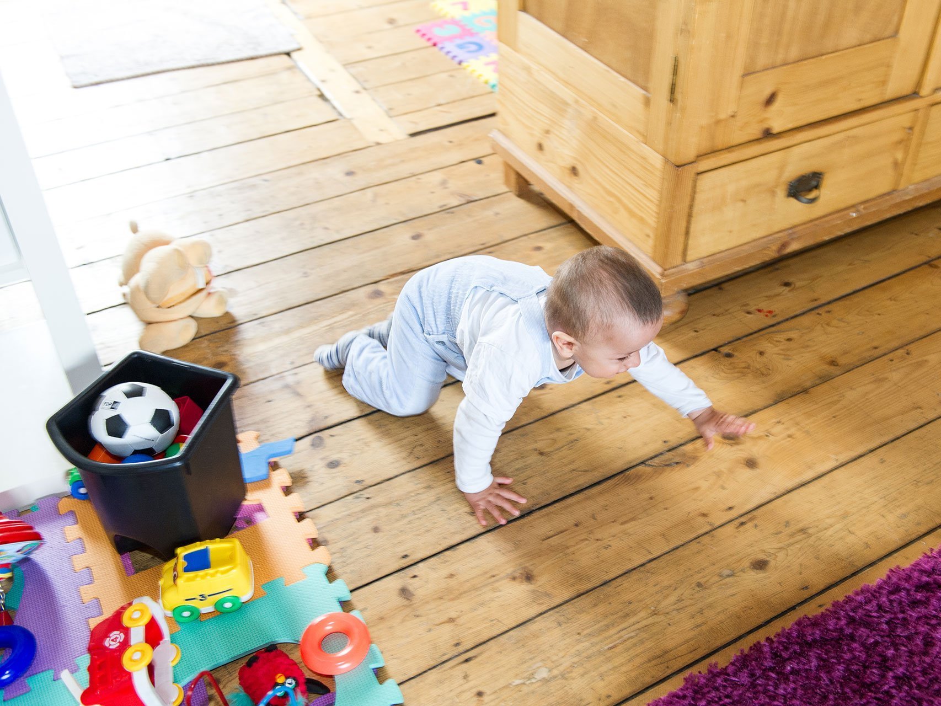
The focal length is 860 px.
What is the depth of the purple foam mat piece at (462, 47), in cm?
260.5
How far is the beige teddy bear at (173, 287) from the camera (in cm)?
160.9
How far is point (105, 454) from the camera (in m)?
1.184
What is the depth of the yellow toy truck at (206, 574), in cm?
114.3
